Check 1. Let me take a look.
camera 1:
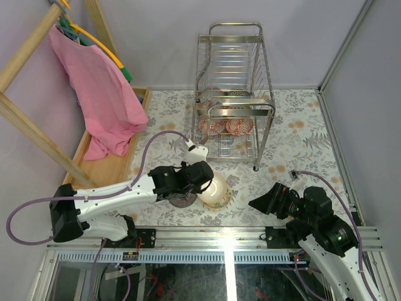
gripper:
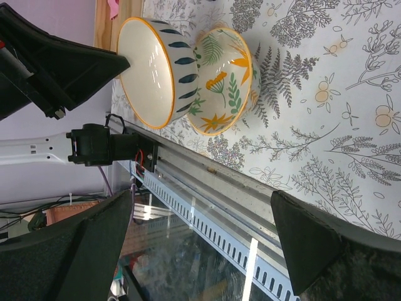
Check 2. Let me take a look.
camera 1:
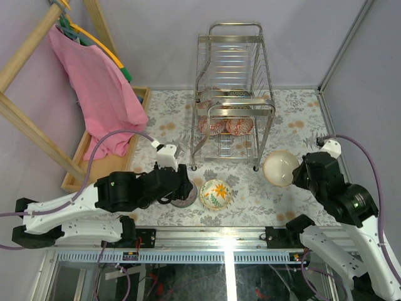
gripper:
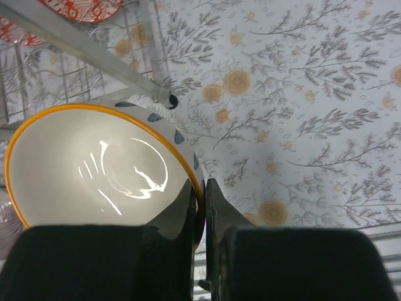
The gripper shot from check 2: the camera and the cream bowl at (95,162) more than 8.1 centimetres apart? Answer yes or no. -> Yes
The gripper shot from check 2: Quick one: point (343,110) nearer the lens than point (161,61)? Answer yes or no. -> Yes
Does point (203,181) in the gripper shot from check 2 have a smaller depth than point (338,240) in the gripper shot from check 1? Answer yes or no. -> No
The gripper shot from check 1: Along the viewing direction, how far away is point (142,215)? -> 61.2 centimetres
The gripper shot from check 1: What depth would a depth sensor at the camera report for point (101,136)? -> 50.8 centimetres
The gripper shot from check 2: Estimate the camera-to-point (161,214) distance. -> 9.1 centimetres
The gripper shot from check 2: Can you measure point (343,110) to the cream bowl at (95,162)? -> 32.9 centimetres
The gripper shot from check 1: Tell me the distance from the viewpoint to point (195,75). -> 23.8 centimetres
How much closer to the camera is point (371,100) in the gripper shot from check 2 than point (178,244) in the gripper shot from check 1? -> 13.4 centimetres
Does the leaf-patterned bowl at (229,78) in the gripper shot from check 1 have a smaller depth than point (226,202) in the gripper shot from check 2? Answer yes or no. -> No
